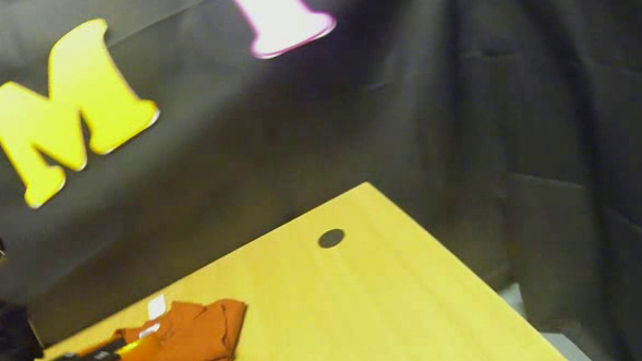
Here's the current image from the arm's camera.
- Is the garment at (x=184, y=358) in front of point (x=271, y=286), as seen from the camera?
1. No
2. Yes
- 2
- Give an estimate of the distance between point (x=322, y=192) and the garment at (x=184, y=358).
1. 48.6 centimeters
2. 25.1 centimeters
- 1
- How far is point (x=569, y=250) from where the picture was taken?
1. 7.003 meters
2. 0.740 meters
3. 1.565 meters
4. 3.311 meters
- 2
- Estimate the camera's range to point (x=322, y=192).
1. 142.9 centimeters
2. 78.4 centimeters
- 2
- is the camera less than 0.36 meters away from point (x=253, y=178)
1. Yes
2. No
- 2
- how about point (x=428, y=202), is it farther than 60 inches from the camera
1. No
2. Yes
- 1
